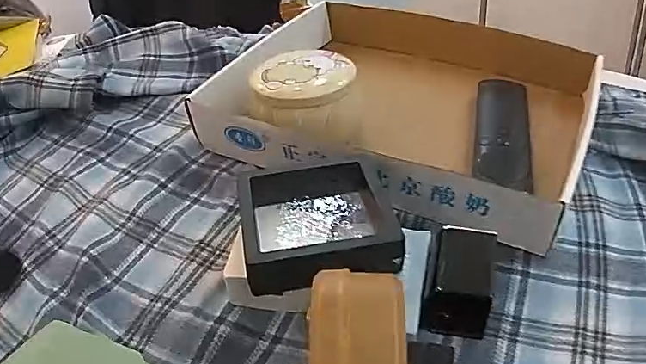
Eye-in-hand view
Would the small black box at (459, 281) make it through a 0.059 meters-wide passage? yes
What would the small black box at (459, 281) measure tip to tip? 0.049 meters
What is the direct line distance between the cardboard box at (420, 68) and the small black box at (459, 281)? 0.247 meters
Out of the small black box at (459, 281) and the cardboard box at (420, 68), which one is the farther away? the cardboard box
